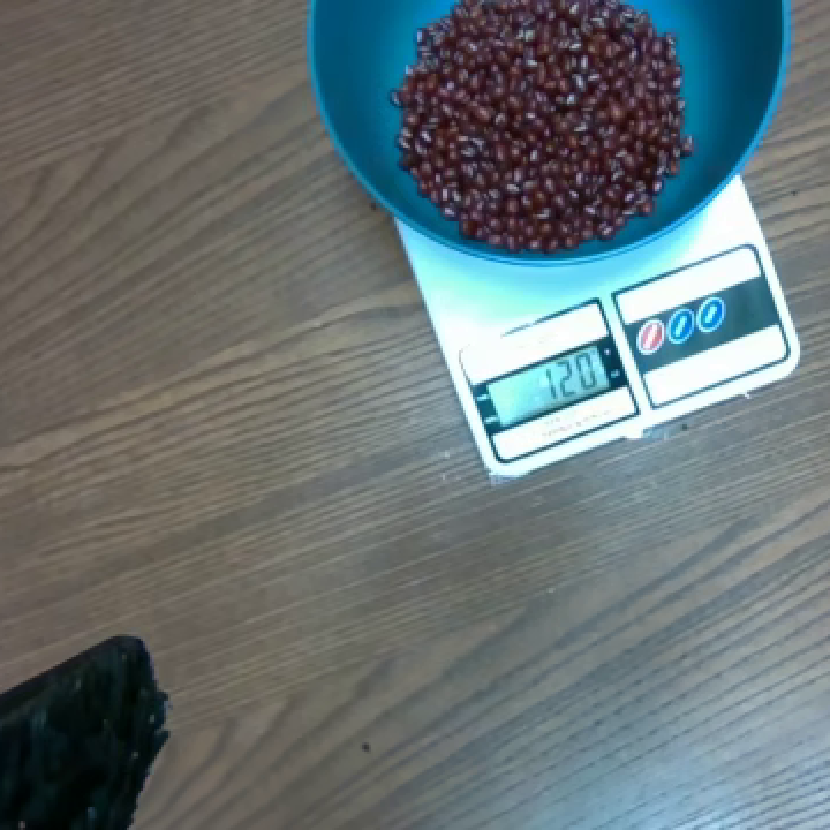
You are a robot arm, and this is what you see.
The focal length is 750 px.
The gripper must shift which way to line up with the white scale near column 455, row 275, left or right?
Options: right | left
left
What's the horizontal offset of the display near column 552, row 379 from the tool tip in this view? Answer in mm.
12 mm to the right
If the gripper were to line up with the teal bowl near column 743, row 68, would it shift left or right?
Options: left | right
right
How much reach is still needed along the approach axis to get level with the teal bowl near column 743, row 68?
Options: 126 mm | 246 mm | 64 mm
246 mm
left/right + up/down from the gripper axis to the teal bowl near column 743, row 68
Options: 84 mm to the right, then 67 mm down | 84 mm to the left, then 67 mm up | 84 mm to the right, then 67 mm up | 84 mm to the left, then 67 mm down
84 mm to the right, then 67 mm up
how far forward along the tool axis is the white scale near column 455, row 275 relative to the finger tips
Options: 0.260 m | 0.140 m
0.260 m
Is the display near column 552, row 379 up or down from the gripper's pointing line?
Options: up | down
down
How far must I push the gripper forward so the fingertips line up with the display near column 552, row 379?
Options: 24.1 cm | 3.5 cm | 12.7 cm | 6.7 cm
24.1 cm
